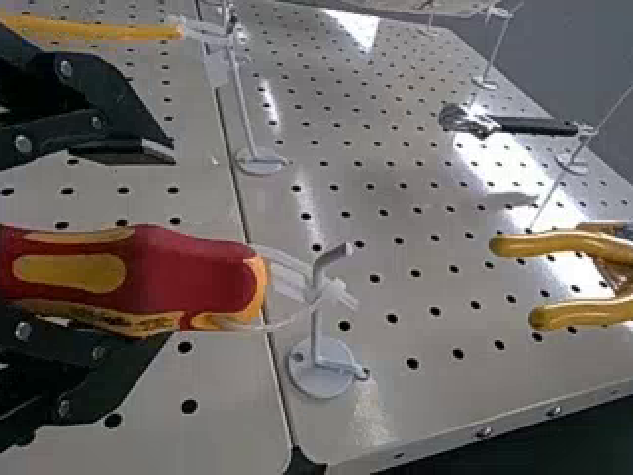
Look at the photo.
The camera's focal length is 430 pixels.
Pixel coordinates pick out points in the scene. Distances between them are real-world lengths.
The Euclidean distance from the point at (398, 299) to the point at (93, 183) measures 200 mm.
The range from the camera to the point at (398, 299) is 252 mm.
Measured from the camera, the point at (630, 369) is 245 mm away.
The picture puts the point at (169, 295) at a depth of 123 mm.
